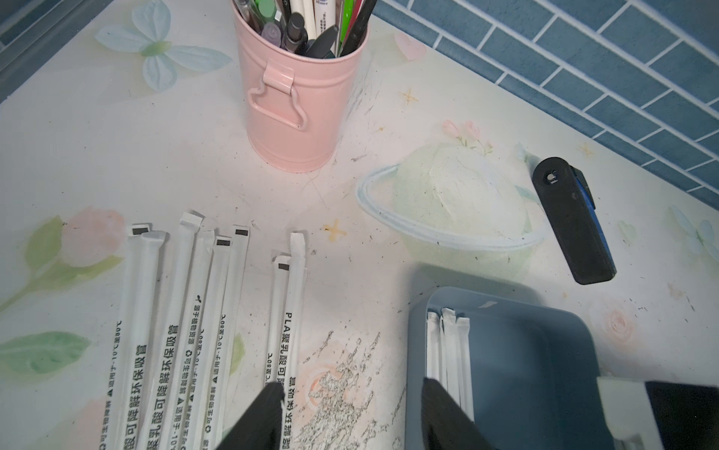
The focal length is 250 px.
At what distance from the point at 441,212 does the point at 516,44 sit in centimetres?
30.9

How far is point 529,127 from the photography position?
40.5cm

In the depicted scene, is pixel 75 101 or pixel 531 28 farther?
pixel 531 28

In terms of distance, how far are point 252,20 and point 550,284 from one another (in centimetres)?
38.8

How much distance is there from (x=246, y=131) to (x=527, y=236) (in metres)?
0.359

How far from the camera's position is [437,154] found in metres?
0.327

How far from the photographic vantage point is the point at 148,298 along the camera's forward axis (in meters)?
0.191

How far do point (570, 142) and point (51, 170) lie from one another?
658 mm

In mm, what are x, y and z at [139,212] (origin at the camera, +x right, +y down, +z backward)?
(-176, -22, -210)

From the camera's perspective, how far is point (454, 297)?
0.235 meters

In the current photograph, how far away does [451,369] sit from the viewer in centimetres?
23.5

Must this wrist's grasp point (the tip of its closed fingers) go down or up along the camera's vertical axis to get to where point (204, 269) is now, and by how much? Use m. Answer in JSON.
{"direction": "up", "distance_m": 0.028}

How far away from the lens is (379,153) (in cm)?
30.0

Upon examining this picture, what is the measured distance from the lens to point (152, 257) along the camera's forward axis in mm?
201

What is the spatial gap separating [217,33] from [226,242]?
23.7 cm

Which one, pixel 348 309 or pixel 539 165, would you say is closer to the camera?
pixel 348 309

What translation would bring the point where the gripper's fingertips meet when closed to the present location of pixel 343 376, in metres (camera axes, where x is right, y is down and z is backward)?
(-0.006, 0.058, -0.120)

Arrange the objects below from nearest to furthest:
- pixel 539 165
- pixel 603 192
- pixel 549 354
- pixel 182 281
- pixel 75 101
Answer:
pixel 182 281 → pixel 75 101 → pixel 549 354 → pixel 539 165 → pixel 603 192

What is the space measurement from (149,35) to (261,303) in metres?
0.289

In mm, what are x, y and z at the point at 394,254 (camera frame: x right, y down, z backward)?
(45, 14, -264)

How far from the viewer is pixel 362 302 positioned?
0.239m

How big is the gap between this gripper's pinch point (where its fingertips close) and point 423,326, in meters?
0.132

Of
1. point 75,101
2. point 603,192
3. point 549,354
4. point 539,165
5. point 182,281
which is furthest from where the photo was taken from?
point 603,192

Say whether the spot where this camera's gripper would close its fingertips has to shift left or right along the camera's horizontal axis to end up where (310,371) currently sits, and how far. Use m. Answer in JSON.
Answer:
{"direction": "left", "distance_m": 0.034}

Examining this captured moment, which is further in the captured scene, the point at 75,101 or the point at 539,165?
the point at 539,165

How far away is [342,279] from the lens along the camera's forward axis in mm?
241

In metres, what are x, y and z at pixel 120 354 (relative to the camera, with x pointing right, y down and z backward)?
(-0.163, 0.074, -0.177)
